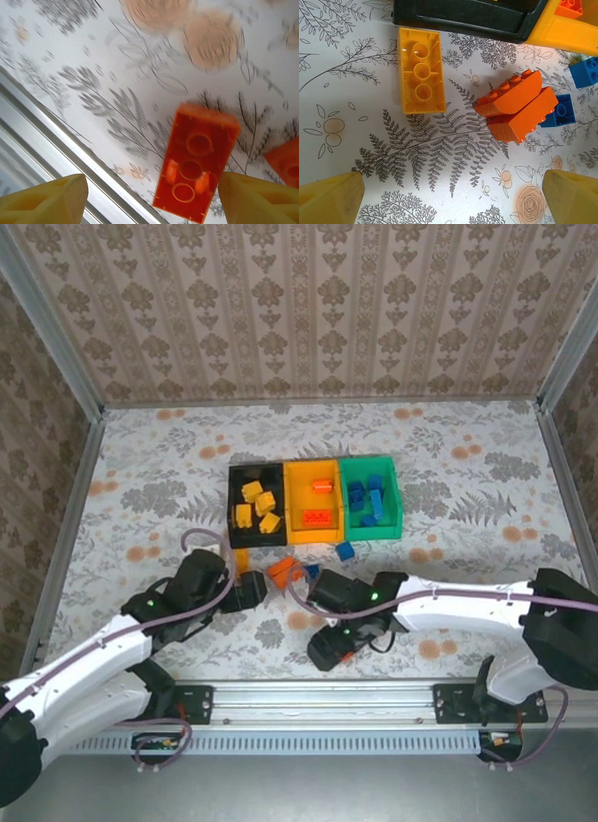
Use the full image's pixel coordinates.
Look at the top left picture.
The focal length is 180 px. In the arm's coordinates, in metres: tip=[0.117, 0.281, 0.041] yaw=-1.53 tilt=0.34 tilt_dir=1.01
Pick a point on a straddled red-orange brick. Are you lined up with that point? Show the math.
Straddled red-orange brick: pixel (195, 163)
Spot straight below the gripper: (159, 167)
Error right in the image: about 0.020 m
Error up in the image: about 0.005 m
Image right, in the arm's axes = (cos(yaw), sin(yaw)) = (cos(-1.53), sin(-1.53)) = (0.041, -0.999)
Image up, in the arm's axes = (-sin(yaw), cos(yaw)) = (0.999, 0.041)
Move = error right * image right + error up * image up = 0.020 * (0.041, -0.999) + 0.005 * (0.999, 0.041) = (0.006, -0.020) m
New position = tip + move = (0.117, 0.281) + (0.006, -0.020) = (0.123, 0.261) m
Length of the move = sqrt(0.006^2 + (-0.020)^2) = 0.021 m
Lined up (within 0.02 m)? 0.021 >= 0.02, so no
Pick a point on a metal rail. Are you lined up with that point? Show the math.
Metal rail: pixel (46, 135)
Spot straight below the gripper: (159, 167)
Error right in the image: about -0.100 m
Error up in the image: about 0.004 m
Image right, in the arm's axes = (cos(yaw), sin(yaw)) = (cos(-1.53), sin(-1.53)) = (0.041, -0.999)
Image up, in the arm's axes = (-sin(yaw), cos(yaw)) = (0.999, 0.041)
Move = error right * image right + error up * image up = -0.100 * (0.041, -0.999) + 0.004 * (0.999, 0.041) = (0.000, 0.100) m
New position = tip + move = (0.117, 0.281) + (0.000, 0.100) = (0.117, 0.381) m
Length of the move = sqrt(0.000^2 + 0.100^2) = 0.100 m
Lined up (within 0.02 m)? 0.100 >= 0.02, so no
